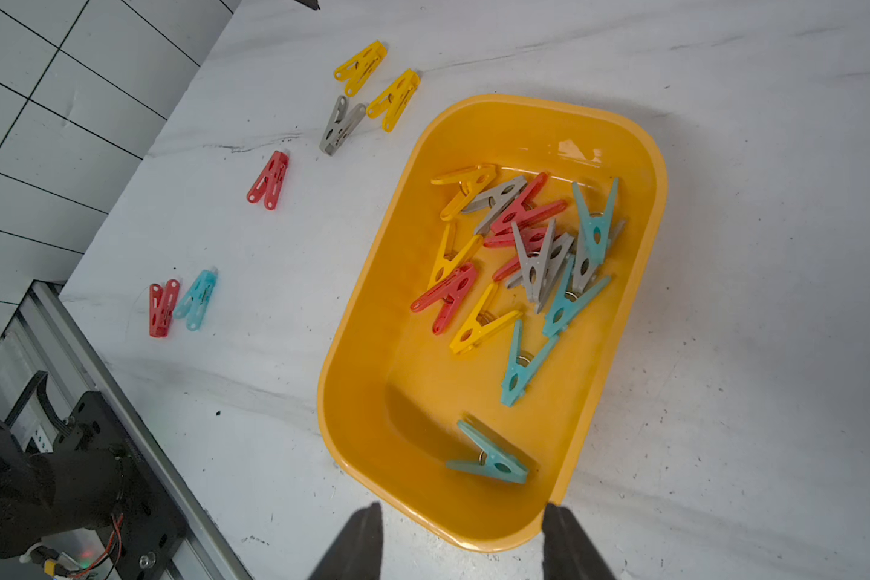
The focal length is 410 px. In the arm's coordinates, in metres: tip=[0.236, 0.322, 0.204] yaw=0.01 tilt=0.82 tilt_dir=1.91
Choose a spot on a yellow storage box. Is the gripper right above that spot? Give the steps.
Yellow storage box: at (525, 104)
Going straight down, the gripper lands at: (557, 470)
Error right in the picture ≈ -0.001 m
Error up in the picture ≈ 0.211 m
Picture right, in the arm's axes = (cos(yaw), sin(yaw)) = (cos(0.01), sin(0.01)) = (1.000, 0.010)
Picture up, in the arm's axes = (-sin(yaw), cos(yaw)) = (-0.010, 1.000)
Move = error right × picture right + error up × picture up = -0.001 × (1.000, 0.010) + 0.211 × (-0.010, 1.000) = (-0.003, 0.211) m
New position = tip + move = (0.236, 0.322) + (-0.003, 0.211) = (0.233, 0.533) m
Distance to move = √((-0.003)² + 0.211²) = 0.211 m
Lined up (within 0.02 m)? 0.211 ≥ 0.02, so no
